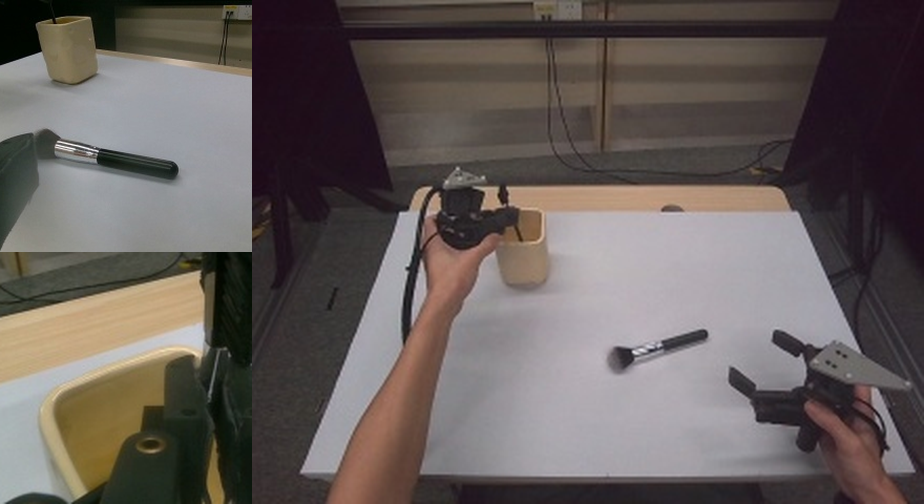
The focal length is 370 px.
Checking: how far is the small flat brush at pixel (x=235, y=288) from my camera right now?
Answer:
76 mm
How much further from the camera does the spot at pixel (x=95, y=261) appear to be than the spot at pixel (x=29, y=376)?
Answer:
1288 mm
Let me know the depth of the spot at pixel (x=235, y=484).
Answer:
80 mm
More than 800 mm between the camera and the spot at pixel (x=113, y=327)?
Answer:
no
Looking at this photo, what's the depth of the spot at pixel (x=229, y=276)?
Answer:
78 mm
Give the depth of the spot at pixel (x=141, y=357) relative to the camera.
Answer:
167 mm
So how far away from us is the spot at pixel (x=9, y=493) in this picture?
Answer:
237 mm
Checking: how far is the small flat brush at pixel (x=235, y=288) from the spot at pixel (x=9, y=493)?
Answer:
206 mm
